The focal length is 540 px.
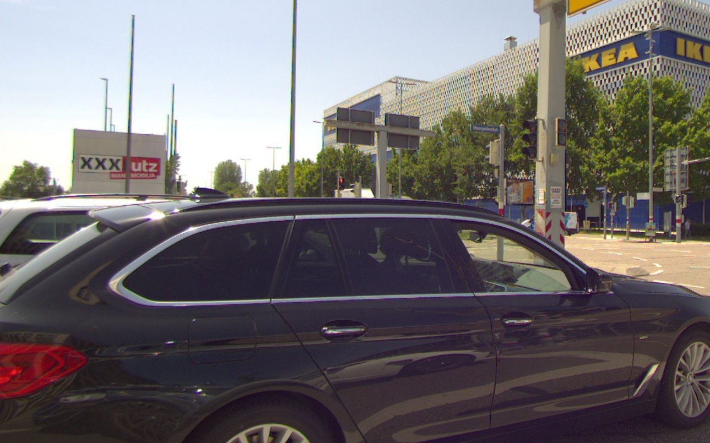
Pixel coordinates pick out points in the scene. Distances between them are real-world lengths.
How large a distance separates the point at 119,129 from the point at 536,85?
30.1 metres

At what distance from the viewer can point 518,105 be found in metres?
62.8

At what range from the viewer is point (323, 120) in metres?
27.0

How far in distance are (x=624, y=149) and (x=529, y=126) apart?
44653 millimetres

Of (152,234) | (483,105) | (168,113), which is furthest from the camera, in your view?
(483,105)

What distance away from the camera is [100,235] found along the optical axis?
222 centimetres

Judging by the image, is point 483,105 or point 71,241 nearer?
point 71,241

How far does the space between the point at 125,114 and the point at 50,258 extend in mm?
30097

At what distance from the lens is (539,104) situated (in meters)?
11.0

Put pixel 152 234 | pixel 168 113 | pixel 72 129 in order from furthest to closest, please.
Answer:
pixel 168 113
pixel 72 129
pixel 152 234

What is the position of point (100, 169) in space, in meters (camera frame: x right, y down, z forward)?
(-15.18, -3.04, 34.69)

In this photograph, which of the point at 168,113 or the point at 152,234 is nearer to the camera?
the point at 152,234

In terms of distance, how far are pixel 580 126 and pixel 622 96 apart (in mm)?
9851

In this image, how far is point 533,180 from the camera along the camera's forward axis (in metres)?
11.1

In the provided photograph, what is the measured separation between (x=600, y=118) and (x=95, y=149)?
43.9 metres

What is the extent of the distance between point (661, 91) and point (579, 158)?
10085mm

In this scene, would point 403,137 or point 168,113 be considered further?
point 168,113

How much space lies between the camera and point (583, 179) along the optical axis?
53370 mm

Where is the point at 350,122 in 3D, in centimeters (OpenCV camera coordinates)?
(-15, -484, 2763)

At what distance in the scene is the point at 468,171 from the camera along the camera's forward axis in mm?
70097

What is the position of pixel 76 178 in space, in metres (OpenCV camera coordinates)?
(-16.36, -2.49, 34.32)

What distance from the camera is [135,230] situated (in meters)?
2.35

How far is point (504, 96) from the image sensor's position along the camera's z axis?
73798 millimetres
